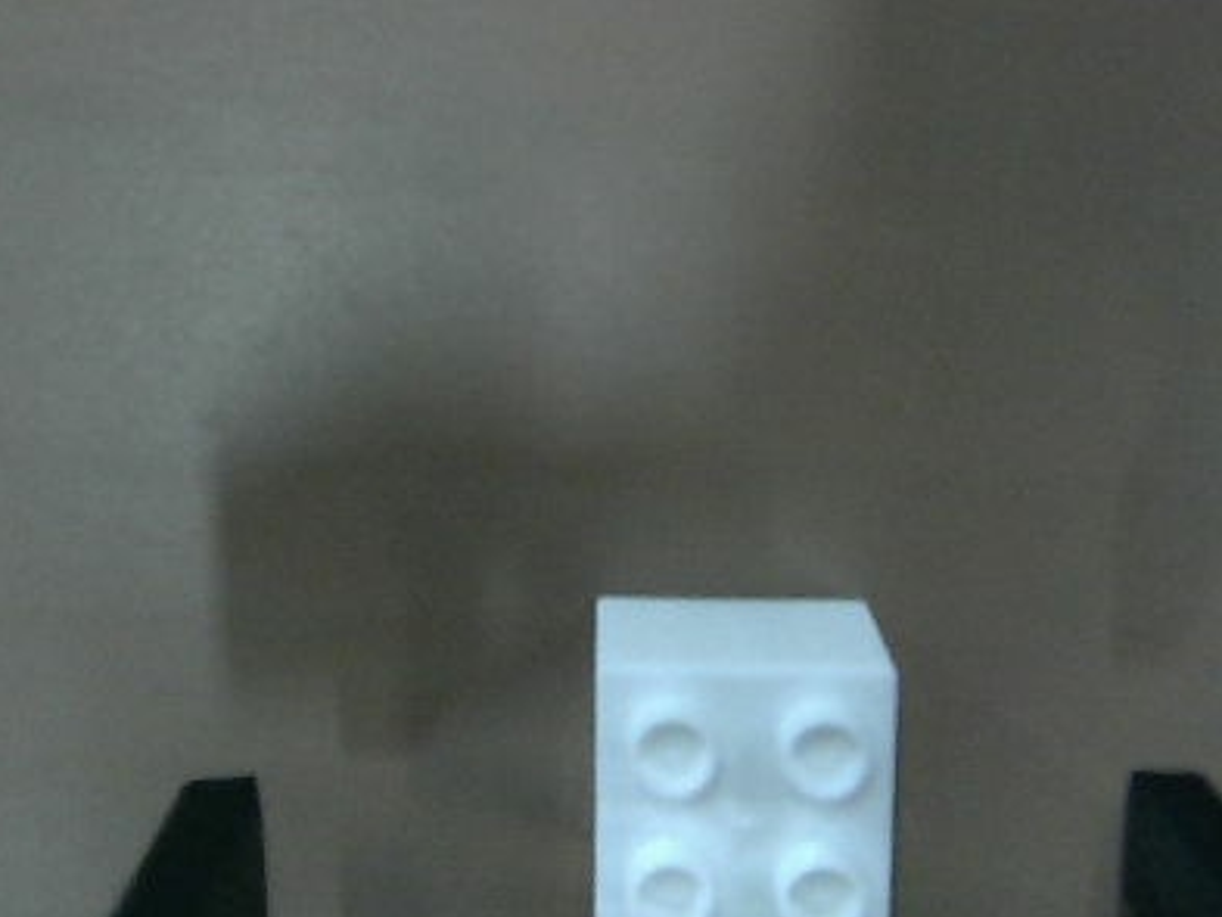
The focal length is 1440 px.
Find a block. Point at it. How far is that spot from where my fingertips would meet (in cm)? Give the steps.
Where the fingertips would meet: at (701, 793), depth: about 16.0 cm
Block: at (744, 707), depth: about 15.7 cm
Ahead = object depth - fingertip depth = 15.7 - 16.0 = -0.3 cm
Right of the fingertips: about 0.4 cm
Down from the fingertips: about -1.1 cm
Distance = sqrt(ahead^2 + right^2 + down^2) = sqrt((-0.3)^2 + 0.4^2 + (-1.1)^2) = 1.2 cm
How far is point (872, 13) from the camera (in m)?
0.164
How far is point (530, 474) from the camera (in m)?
0.174
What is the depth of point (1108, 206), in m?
0.167
